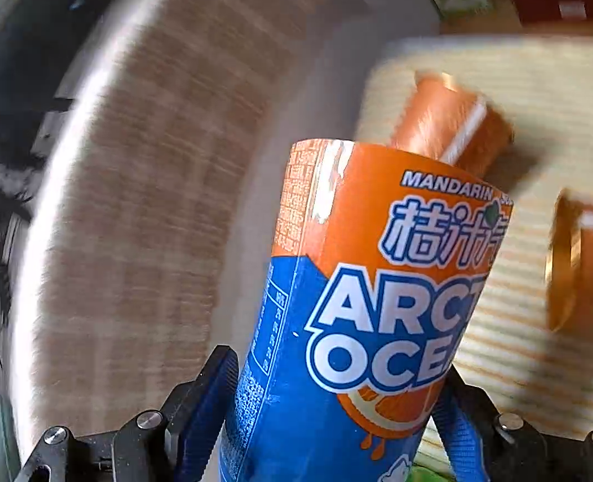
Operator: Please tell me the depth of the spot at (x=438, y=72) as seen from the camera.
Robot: 216 millimetres
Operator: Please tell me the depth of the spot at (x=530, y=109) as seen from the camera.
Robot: 168 millimetres
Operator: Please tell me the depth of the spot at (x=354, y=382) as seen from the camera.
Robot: 66 millimetres
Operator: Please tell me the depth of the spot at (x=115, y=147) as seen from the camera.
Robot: 149 millimetres
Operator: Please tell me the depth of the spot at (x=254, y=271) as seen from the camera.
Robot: 229 millimetres
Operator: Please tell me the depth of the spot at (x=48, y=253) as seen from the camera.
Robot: 128 millimetres
